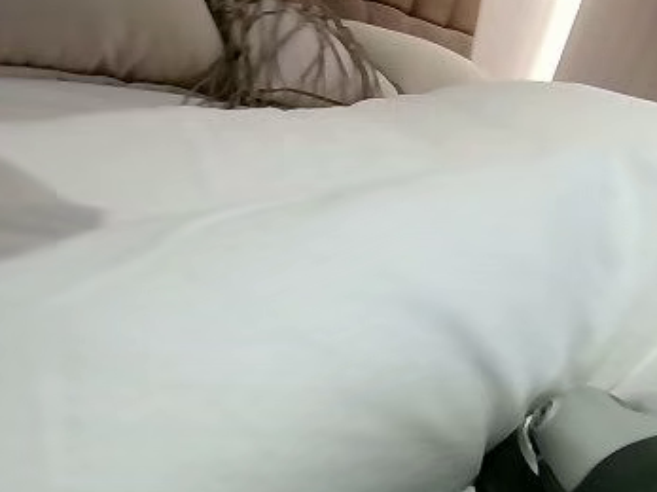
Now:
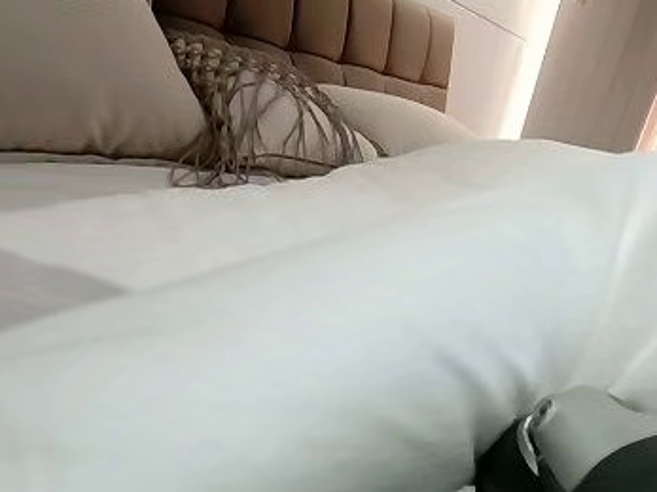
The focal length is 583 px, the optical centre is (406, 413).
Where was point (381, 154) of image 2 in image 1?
[402, 93]
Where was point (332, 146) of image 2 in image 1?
[352, 85]
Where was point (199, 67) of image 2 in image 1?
out of view
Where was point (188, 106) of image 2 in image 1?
[206, 32]
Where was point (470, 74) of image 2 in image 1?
[499, 22]
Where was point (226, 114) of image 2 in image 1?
[244, 43]
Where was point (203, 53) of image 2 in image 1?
out of view
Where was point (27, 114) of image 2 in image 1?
[38, 27]
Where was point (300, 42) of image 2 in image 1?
out of view
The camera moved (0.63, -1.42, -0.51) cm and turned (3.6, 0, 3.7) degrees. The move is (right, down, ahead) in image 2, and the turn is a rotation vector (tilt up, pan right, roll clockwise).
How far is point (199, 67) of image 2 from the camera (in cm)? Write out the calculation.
In image 1: out of view, so can't triangulate
Estimated depth ≈ 100.5 cm
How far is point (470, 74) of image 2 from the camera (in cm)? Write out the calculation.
In image 1: (499, 22)
Lens distortion: small
With the camera's turn undone = (499, 22) rotated by (-3.6, 0, -3.7) degrees = (472, 68)
Disparity in y = 68 − 74 = -6 px, too small to triangulate
Estimated depth ≈ 193.1 cm
